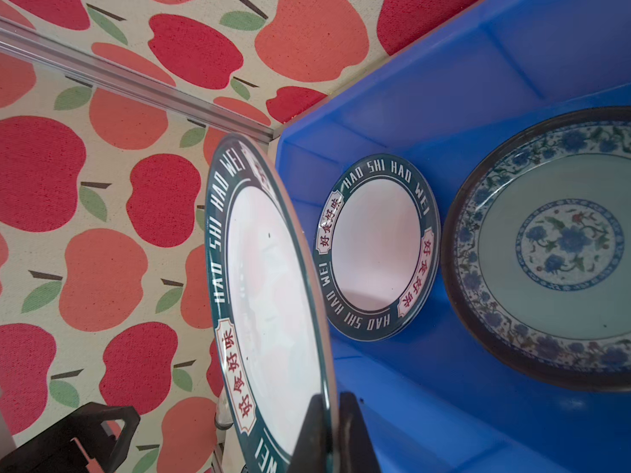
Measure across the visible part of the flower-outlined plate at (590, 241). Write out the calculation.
Physical size ≈ 14.5 cm
Edge pixels: (589, 109), (589, 389)
Size in the image = 389 − 109 = 280 px
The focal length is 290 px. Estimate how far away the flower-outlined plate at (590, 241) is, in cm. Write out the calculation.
Distance = focal length × physical size / size in the image = 290 × 14.5 / 280 = 15.0 cm
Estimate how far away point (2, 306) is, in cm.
49.0
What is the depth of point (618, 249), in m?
0.156
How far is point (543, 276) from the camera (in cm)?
18.3
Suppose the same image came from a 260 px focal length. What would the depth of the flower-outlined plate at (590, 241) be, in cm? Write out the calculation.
Distance = focal length × physical size / size in the image = 260 × 14.5 / 280 = 13.5 cm
